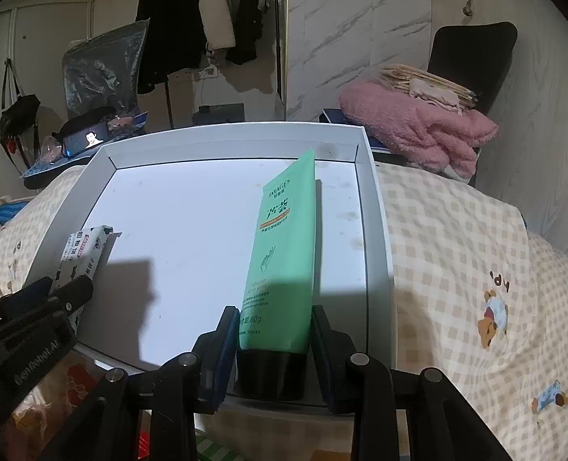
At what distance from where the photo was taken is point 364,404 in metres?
0.053

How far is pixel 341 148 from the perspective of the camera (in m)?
0.198

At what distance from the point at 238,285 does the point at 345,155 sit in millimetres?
139

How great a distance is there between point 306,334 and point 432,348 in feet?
0.269

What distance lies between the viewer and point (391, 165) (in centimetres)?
22.1

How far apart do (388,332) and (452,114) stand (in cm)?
55.1

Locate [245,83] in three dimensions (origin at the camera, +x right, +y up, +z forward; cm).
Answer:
(-24.2, 97.4, 140.8)

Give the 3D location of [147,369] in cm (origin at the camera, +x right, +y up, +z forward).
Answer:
(-8.0, -8.1, 11.2)

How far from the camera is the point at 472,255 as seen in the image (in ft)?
0.529

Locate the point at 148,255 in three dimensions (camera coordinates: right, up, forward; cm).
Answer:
(-9.9, -1.7, 16.1)

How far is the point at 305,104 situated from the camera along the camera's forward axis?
105.0 cm

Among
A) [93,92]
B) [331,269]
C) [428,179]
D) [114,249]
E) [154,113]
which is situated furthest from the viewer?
[154,113]

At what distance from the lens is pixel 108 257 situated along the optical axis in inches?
6.40

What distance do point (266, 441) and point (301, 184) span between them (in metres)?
0.140

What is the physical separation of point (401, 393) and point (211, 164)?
0.220 metres

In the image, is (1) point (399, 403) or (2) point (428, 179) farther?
(2) point (428, 179)

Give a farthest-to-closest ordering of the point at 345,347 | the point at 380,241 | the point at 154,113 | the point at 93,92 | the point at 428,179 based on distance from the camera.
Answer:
1. the point at 154,113
2. the point at 93,92
3. the point at 428,179
4. the point at 380,241
5. the point at 345,347

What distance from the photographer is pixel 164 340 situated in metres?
0.123

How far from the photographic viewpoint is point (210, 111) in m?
1.307

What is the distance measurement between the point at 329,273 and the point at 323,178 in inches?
3.32

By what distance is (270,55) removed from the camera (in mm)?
1243

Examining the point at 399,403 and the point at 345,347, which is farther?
the point at 345,347

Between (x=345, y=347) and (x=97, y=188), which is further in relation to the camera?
(x=97, y=188)
